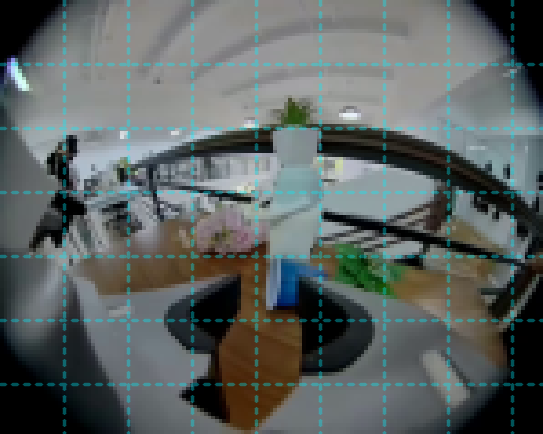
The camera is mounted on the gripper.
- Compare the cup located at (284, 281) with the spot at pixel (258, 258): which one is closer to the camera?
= cup located at (284, 281)
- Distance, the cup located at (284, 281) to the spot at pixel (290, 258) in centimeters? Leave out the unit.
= 4.7
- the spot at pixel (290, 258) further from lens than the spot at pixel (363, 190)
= No
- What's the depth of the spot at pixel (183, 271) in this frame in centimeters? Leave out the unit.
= 20.5
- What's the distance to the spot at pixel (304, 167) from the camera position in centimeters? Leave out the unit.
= 15.4
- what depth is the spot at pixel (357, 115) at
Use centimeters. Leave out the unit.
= 228.6
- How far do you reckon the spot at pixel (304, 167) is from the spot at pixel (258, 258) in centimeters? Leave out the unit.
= 19.1
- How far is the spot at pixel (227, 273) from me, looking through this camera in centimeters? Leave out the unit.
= 21.2
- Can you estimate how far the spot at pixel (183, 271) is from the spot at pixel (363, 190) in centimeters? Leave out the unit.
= 191.6
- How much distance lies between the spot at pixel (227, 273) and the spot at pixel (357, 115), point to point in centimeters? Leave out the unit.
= 393.0
